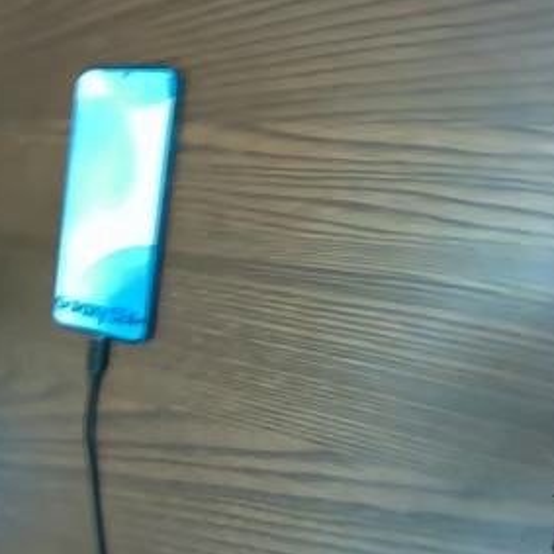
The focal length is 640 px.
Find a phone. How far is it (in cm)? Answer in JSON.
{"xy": [124, 120], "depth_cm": 36.9}
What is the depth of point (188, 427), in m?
0.359
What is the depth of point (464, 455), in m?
0.289
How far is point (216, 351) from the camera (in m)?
0.350
